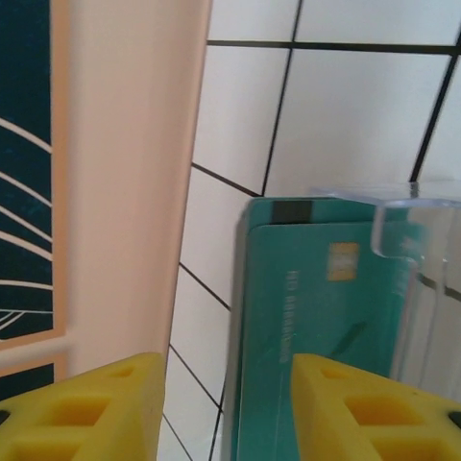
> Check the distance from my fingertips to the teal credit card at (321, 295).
approx. 3.3 cm
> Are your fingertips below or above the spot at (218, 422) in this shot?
above
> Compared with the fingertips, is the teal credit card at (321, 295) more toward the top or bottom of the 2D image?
top
